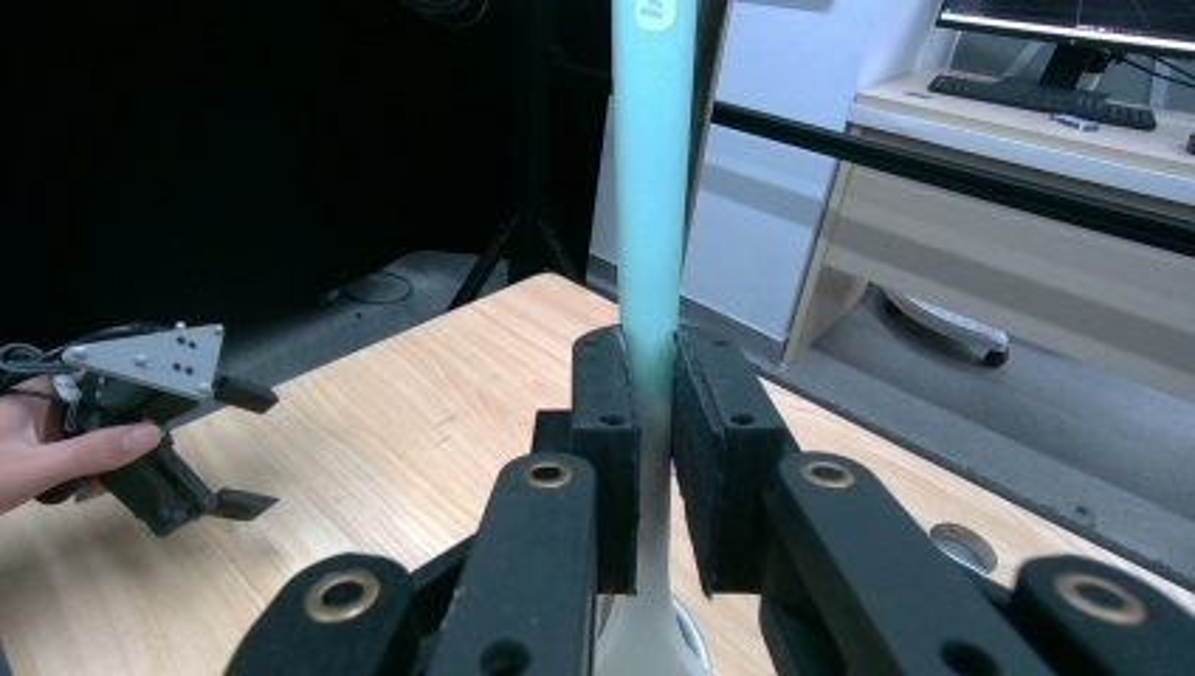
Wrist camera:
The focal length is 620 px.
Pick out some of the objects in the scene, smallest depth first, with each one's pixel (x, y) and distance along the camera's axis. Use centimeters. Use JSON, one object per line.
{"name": "white desk", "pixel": [1123, 305], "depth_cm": 121.7}
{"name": "black keyboard", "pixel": [1021, 94], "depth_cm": 137.7}
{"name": "black tripod", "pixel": [528, 240], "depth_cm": 177.9}

